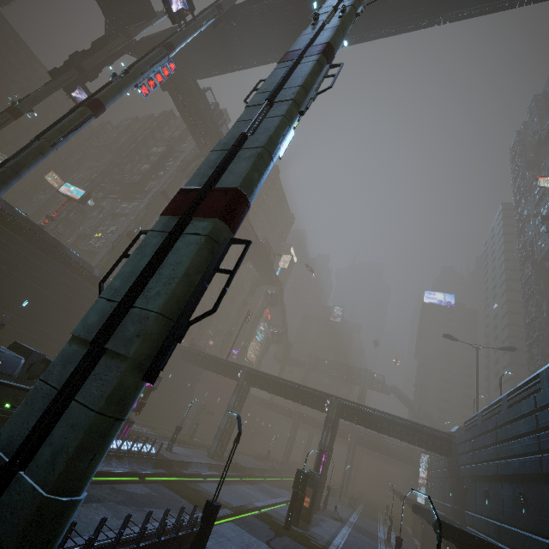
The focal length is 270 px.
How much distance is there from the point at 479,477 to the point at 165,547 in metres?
22.3

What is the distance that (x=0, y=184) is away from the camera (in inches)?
563

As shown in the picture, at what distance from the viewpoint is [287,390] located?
123 ft

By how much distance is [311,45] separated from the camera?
11.7 m

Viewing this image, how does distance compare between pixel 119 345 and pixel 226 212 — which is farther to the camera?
pixel 226 212

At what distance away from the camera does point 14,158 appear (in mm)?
15617

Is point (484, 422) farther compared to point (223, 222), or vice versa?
point (484, 422)

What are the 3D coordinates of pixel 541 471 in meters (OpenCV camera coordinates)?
(12.24, 9.02, 12.57)

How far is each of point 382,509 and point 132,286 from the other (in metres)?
85.1

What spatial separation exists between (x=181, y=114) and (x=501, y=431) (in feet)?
173

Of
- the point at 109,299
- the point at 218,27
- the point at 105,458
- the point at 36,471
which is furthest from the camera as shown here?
the point at 218,27

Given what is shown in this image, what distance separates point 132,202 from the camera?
164 ft

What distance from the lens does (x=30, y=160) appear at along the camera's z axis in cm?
1527

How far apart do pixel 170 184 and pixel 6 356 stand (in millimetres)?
37256

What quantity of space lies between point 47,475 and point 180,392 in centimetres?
4875

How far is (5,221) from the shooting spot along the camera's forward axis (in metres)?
24.9

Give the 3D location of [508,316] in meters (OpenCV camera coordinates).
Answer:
(52.13, 9.47, 61.22)

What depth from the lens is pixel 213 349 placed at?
241ft

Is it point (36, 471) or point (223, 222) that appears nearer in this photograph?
point (36, 471)

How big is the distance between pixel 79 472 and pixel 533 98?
9267 centimetres

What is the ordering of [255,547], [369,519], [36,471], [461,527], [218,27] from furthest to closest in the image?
[369,519] → [218,27] → [461,527] → [255,547] → [36,471]

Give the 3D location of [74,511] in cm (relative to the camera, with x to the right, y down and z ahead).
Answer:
(-303, 358, 415)

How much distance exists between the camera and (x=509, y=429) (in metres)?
16.5
